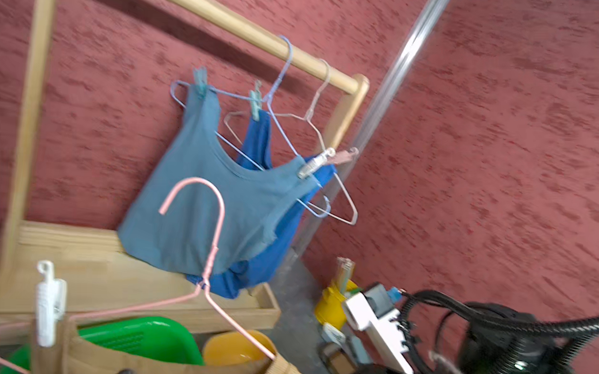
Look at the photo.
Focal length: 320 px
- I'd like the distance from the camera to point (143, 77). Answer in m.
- 0.628 metres.
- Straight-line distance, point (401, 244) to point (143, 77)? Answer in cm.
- 75.8 centimetres.
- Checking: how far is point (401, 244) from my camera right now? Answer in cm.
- 92.7 centimetres.
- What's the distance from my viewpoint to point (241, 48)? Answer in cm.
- 70.3 centimetres.
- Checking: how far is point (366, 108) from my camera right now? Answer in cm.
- 102.2 centimetres.
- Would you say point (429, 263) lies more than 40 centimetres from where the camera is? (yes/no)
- Yes.
